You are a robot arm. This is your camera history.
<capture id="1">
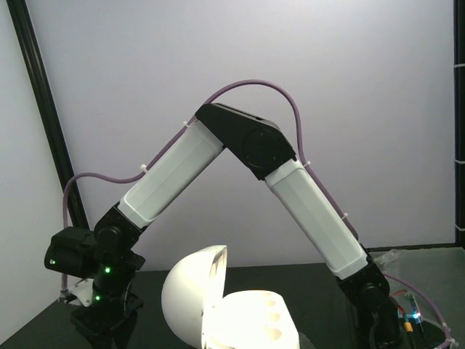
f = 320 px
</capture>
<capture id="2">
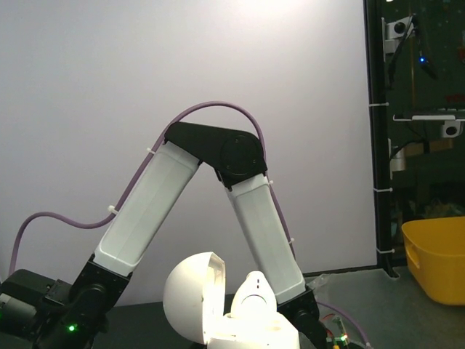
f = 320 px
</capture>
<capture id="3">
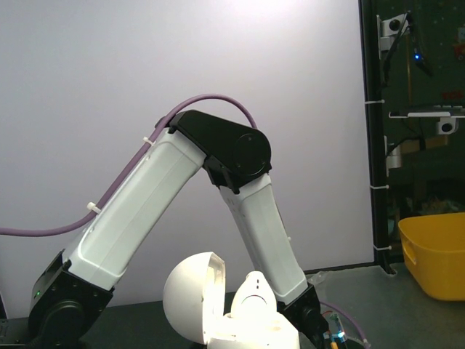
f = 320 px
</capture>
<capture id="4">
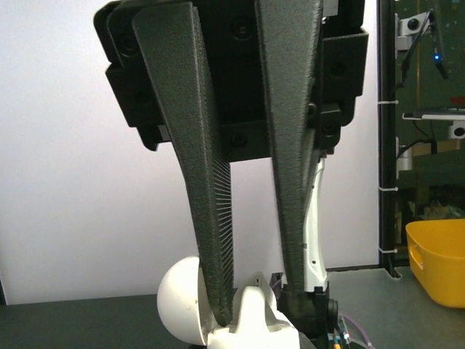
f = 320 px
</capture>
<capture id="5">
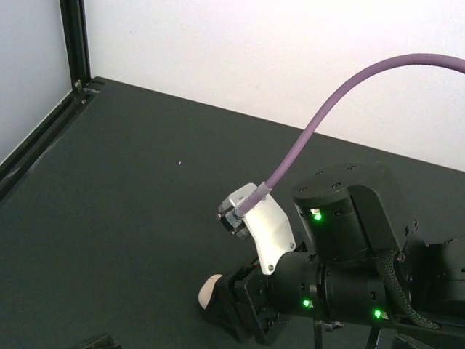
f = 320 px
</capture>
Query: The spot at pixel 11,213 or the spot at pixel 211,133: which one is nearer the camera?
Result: the spot at pixel 11,213
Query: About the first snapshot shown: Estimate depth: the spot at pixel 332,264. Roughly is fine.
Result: 45 cm
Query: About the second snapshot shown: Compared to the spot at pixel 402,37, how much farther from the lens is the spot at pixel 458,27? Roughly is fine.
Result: 52 cm
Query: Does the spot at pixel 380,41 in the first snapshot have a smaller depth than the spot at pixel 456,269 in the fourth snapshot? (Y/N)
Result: N
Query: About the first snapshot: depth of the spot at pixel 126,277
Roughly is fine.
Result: 49 cm
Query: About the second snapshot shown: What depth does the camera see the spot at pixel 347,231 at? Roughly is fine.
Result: 79 cm
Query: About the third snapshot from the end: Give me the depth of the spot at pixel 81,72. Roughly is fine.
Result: 77 cm
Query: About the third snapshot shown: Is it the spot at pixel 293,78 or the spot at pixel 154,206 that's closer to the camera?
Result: the spot at pixel 154,206
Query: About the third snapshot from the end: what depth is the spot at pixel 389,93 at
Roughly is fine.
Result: 73 cm
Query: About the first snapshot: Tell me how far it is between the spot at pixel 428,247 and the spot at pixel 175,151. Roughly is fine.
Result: 66 cm
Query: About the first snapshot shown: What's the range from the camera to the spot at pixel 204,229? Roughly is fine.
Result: 88 cm
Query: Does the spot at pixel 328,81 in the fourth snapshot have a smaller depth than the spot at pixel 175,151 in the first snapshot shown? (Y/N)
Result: Y
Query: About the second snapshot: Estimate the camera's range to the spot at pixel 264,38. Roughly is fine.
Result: 74 cm
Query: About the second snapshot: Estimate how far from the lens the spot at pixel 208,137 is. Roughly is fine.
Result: 38 cm
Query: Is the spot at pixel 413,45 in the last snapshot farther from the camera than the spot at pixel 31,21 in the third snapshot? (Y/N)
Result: N
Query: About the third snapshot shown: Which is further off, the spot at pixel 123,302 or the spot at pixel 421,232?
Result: the spot at pixel 123,302
